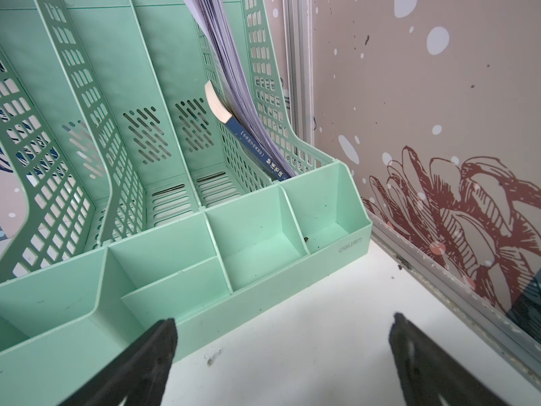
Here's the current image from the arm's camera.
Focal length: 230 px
- I want to know how far the spot at [309, 20] is from the camera. Measure in centimetres. Leave out the unit.
= 39.9
- Given the spot at [508, 273] and the spot at [56, 383], return the one farther from the camera.
= spot at [508, 273]
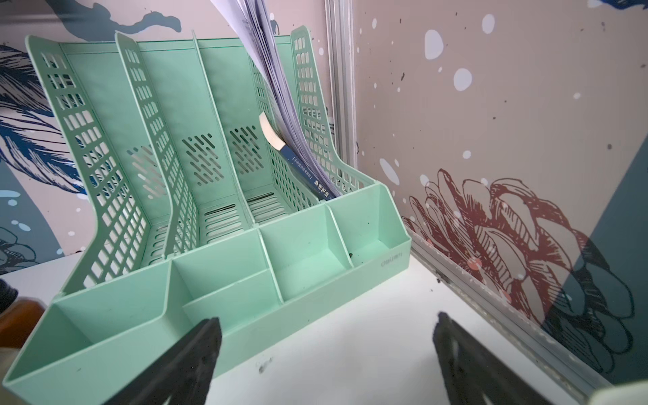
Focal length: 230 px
- I want to know how far the spot at [528, 27] is from the camera. Measure in centimetres. Leave out the unit.
= 21.2
- Given the spot at [424, 35] and the spot at [491, 43], return the one farther from the camera.
= spot at [424, 35]
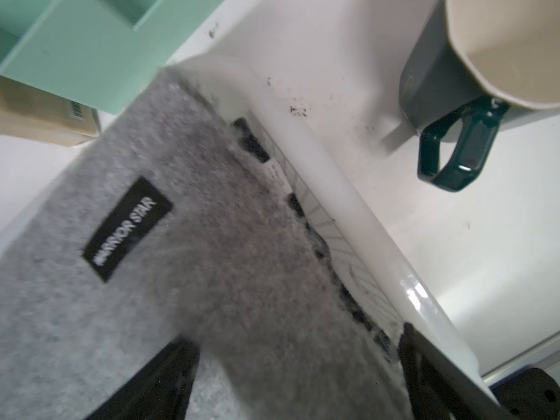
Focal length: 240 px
- I want to know how far the spot at [462, 53] is from the camera. Measure in centimetres. Leave out the unit.
= 9.4
- Given the spot at [40, 110] and the spot at [194, 376], return the one farther from the camera.
= spot at [40, 110]
